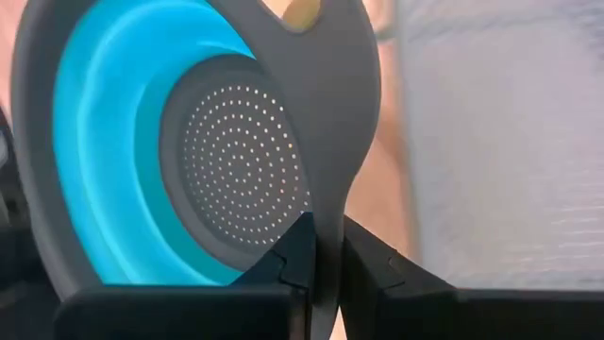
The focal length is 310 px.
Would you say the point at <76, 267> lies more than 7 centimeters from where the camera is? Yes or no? Yes
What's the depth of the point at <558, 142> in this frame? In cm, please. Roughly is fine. 35 centimeters
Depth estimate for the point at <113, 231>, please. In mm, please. 175 millimeters
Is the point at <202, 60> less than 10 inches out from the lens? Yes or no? Yes
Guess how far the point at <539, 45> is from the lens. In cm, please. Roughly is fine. 36 centimeters
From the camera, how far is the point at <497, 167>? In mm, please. 360 millimeters
